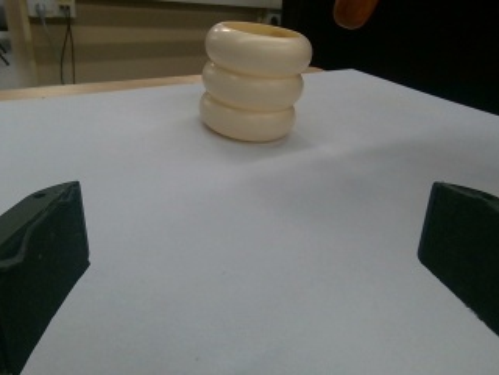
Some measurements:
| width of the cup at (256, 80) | 9.9 centimetres. |
